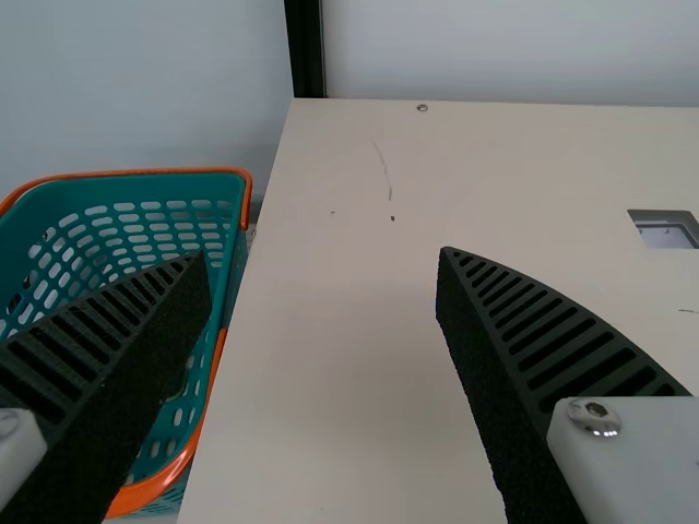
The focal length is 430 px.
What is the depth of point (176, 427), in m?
0.326
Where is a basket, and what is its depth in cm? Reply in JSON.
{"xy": [76, 231], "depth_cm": 55.1}
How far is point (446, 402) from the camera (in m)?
0.291
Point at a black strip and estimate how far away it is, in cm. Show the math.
Location: (307, 68)
Edge pixels: (290, 49), (323, 48)
Apparent size = √((323 - 290)² + (49 - 48)²) = 33 px
True size ≈ 3.9 cm
Distance from the camera = focal length · true size / apparent size = 430 · 3.9 / 33 = 50.8 cm
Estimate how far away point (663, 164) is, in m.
0.461
